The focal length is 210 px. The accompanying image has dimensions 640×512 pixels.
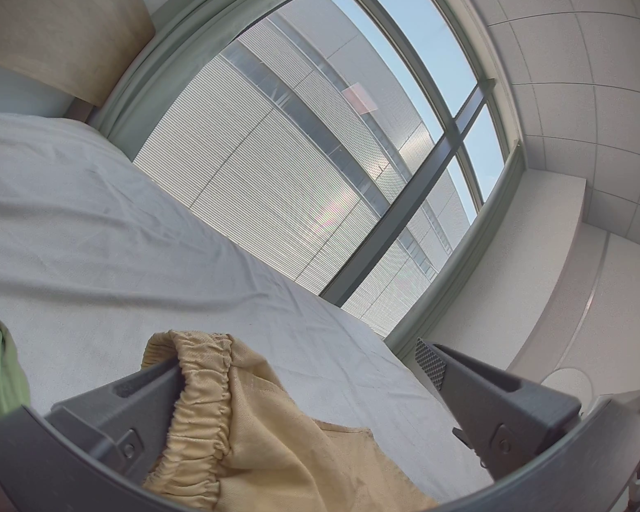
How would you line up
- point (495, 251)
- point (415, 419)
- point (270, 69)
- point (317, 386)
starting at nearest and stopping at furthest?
point (317, 386) < point (415, 419) < point (270, 69) < point (495, 251)

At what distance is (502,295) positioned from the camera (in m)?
1.575

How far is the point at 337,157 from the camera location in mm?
1136

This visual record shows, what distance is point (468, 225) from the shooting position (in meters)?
1.829

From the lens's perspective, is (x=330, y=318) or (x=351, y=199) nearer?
(x=330, y=318)

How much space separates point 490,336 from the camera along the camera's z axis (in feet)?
4.896

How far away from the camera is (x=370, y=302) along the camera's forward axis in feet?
5.081

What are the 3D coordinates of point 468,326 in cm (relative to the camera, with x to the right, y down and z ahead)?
(133.8, 65.6, 166.8)

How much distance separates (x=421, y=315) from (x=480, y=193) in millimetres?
1387

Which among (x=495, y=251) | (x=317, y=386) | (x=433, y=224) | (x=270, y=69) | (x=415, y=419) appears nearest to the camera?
(x=317, y=386)

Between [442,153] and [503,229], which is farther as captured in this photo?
[503,229]

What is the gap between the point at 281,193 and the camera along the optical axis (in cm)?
107.4

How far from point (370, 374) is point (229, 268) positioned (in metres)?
0.594

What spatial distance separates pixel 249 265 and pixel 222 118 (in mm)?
695

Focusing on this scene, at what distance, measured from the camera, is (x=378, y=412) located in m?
0.472

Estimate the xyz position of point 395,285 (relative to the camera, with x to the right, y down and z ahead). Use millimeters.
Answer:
(585, 236, 1605)

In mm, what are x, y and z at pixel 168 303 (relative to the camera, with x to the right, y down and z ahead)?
(-243, 80, 294)

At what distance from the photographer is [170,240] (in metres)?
0.458

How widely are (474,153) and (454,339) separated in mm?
1742

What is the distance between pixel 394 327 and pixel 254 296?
1535 mm

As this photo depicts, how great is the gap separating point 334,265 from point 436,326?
1266mm

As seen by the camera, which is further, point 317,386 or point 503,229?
point 503,229

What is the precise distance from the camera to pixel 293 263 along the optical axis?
126.6cm
